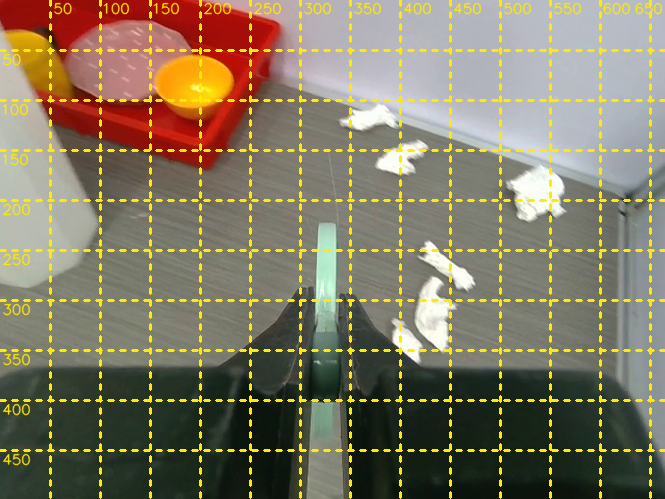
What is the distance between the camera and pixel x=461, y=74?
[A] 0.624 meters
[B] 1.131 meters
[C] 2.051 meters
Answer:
[A] 0.624 meters
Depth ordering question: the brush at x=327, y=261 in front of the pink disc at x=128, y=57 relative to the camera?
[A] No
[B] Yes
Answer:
[B] Yes
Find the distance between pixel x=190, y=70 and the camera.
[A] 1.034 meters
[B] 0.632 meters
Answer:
[B] 0.632 meters
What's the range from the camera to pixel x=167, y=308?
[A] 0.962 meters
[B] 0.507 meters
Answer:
[B] 0.507 meters
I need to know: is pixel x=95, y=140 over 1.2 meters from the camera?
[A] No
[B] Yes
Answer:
[A] No
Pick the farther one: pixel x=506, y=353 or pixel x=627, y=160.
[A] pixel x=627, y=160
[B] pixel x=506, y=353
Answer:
[A] pixel x=627, y=160
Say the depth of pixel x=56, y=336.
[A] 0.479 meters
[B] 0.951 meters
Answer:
[A] 0.479 meters
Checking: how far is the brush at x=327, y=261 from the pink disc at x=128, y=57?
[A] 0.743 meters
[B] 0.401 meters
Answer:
[A] 0.743 meters
